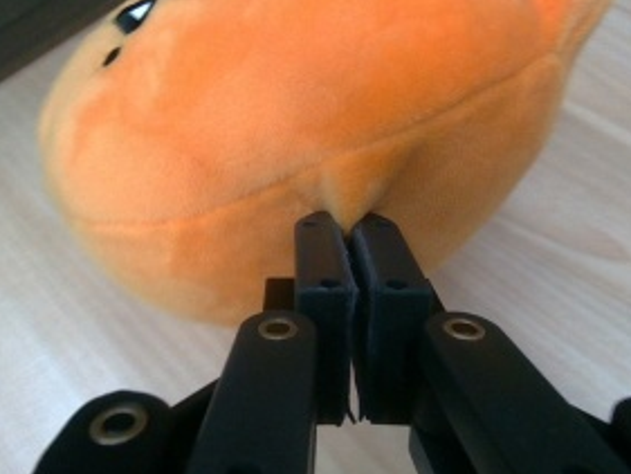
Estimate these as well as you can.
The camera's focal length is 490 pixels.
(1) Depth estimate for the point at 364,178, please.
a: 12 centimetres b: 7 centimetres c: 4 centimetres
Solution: a
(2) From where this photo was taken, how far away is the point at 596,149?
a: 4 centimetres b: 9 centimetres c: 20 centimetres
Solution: c
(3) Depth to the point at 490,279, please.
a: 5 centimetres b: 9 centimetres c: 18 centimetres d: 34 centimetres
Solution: c
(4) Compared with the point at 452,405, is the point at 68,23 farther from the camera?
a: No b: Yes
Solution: b
